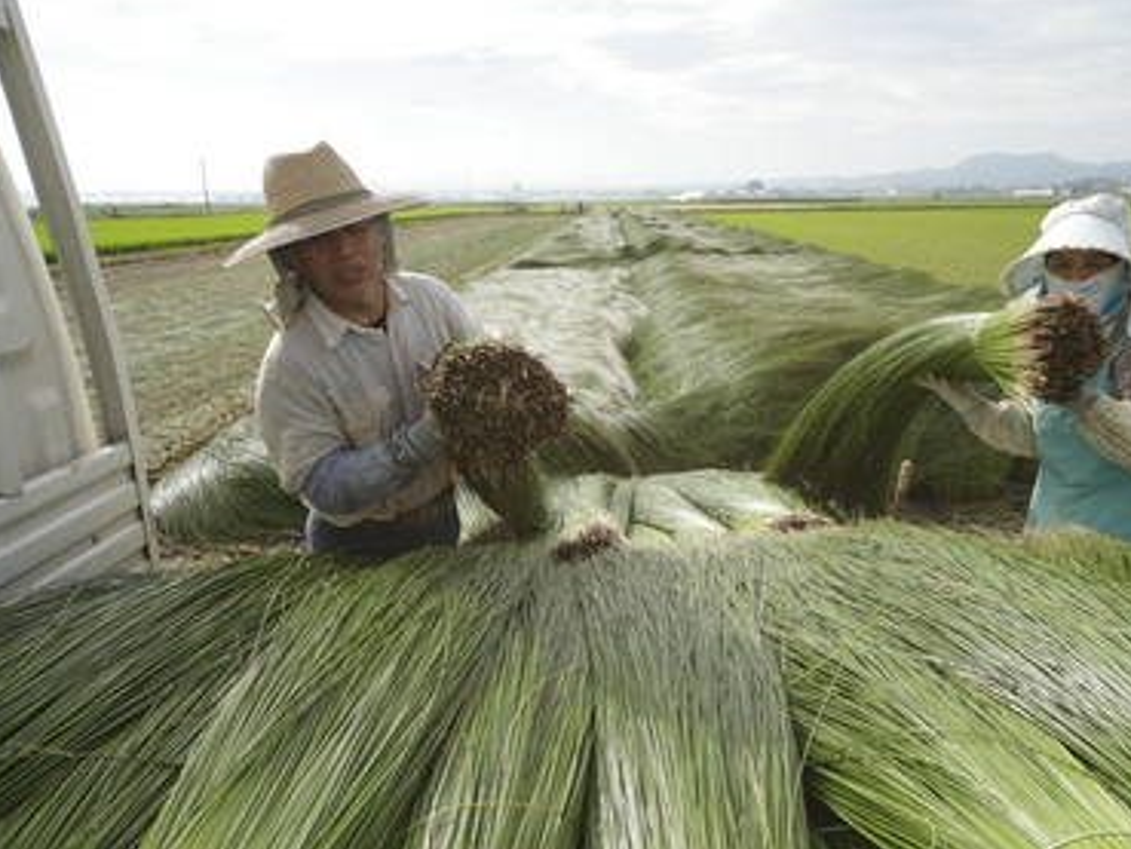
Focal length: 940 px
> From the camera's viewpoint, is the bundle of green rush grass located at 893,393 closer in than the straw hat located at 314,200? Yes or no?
No
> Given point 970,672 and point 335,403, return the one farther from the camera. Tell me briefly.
Probably point 335,403.
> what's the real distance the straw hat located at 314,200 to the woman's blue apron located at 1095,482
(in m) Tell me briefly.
Best guess: 1.70 metres.
